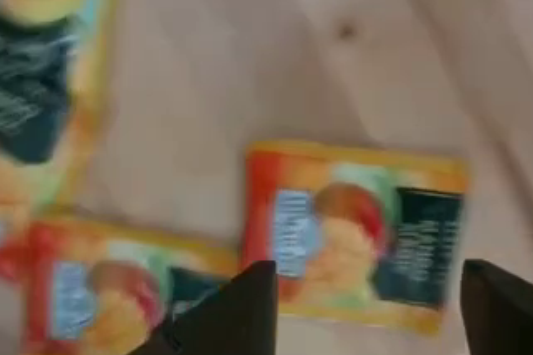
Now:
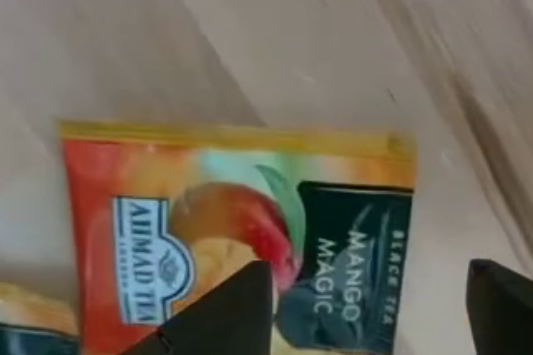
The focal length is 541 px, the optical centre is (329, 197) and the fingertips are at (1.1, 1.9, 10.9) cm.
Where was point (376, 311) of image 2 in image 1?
[435, 273]
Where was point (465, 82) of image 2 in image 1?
[502, 130]
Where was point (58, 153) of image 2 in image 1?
[245, 160]
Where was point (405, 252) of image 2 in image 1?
[455, 236]
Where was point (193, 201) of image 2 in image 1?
[327, 194]
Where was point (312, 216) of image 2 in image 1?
[400, 208]
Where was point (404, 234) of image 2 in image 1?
[456, 223]
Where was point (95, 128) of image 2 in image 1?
[272, 146]
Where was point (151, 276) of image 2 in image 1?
[294, 241]
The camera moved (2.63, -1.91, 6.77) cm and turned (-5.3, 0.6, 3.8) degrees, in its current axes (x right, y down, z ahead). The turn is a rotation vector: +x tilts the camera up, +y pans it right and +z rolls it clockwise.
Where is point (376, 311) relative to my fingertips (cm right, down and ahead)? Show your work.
Match in image 1: (435, 273)
Lens distortion: small
With the camera's turn undone = (435, 273) rotated by (5.3, -0.6, -3.8) degrees = (431, 216)
Shift in y = 216 − 311 = -95 px
Pixels from centre = 216 − 197 = 19 px
Depth = (focal length × move down − pixels from centre × move ahead) / shift = (541 × (-1.91) − 19 × 6.77) / (-95) = (-1033.31 − 128.63) / (-95) = -1161.94 / (-95) = 12.2 cm
Right of the camera = (x − centre x) × depth / focal length = (376 − 329) × 12.2 / 541 = 1.1 cm
Down from the camera = (y − centre y) × depth / focal length = (311 − 197) × 12.2 / 541 = 2.6 cm
From the fingertips = (right, down, depth) − fingertips = (1.1, 2.6, 12.2) − (1.1, 1.9, 10.9) = (0.0, 0.7, 1.3) cm
Would closing now pinch that exact spot? maybe
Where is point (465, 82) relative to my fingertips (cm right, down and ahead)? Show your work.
Match in image 1: (502, 130)
Lens distortion: small
With the camera's turn undone = (502, 130) rotated by (5.3, -0.6, -3.8) degrees = (492, 67)
Shift in x = 492 − 465 = 27 px
Pixels from centre = 492 − 329 = 163 px
Depth = (focal length × move right − pixels from centre × move ahead) / shift = (541 × 2.63 − 163 × 6.77) / 27 = (1422.83 − 1103.51) / 27 = 319.32 / 27 = 11.8 cm
Right of the camera = (x − centre x) × depth / focal length = (465 − 329) × 11.8 / 541 = 3.0 cm
Down from the camera = (y − centre y) × depth / focal length = (82 − 197) × 11.8 / 541 = -2.5 cm
From the fingertips = (right, down, depth) − fingertips = (3.0, -2.5, 11.8) − (1.1, 1.9, 10.9) = (1.9, -4.4, 0.9) cm
Would closing now pinch that exact spot? no
